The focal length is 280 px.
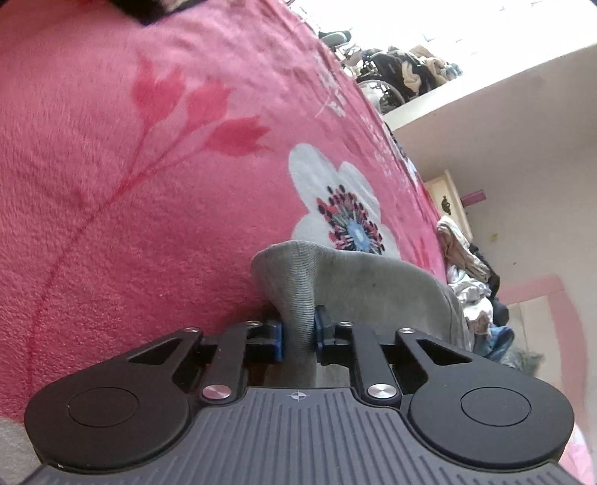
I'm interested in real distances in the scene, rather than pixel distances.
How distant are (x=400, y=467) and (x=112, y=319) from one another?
115 millimetres

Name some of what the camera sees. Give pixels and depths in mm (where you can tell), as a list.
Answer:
- white flower [336, 202]: 295 mm
- grey cloth [358, 284]
- pink blanket [131, 187]: 122 mm

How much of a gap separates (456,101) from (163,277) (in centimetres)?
176.5

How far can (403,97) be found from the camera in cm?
168.2

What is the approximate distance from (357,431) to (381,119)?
71.0 cm

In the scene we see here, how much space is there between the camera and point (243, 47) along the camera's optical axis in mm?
264

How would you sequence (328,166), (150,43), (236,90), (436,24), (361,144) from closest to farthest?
1. (150,43)
2. (236,90)
3. (328,166)
4. (361,144)
5. (436,24)

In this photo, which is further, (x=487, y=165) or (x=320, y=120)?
(x=487, y=165)

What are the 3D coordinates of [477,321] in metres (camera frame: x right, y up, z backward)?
(0.426, -0.183, -0.558)

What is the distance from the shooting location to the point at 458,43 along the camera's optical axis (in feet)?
5.571

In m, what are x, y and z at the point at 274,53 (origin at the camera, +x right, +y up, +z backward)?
(-0.035, 0.267, -0.322)

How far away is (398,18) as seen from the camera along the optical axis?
1715mm

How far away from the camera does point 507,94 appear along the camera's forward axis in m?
1.132

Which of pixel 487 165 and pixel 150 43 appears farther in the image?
pixel 487 165

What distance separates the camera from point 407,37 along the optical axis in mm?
1790

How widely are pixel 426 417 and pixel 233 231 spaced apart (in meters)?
0.146

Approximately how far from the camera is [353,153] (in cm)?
39.5

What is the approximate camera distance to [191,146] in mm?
163
